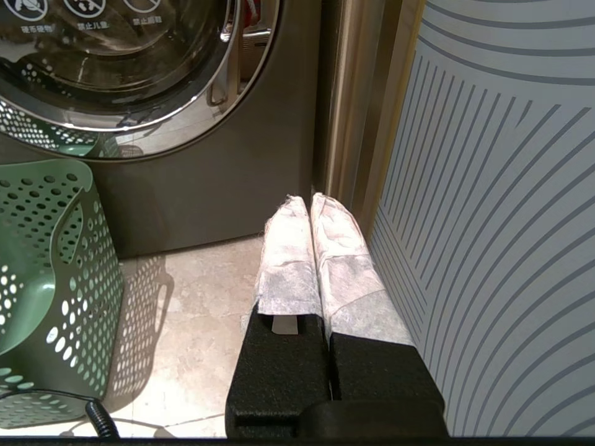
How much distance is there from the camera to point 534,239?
0.227m

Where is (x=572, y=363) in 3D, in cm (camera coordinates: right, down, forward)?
(14.3, 7.3, 21.4)

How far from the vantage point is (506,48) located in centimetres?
22.6

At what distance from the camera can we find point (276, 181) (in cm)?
84.2

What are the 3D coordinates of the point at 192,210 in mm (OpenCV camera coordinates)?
(-222, -27, 833)

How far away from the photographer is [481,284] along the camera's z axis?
0.278 m

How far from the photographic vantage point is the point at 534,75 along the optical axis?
0.210 m

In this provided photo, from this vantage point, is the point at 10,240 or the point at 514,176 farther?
the point at 10,240

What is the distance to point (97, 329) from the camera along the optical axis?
0.670 metres

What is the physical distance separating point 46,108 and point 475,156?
0.624 metres

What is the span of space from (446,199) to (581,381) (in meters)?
0.141

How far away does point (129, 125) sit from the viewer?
0.648m

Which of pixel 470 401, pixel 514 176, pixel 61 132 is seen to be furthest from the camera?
pixel 61 132

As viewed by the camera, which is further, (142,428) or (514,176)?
(142,428)

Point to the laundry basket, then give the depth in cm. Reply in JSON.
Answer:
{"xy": [2, 273], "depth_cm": 76.5}

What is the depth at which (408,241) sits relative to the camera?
0.377 meters

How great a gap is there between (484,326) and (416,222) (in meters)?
0.106

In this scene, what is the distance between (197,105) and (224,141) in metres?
0.093
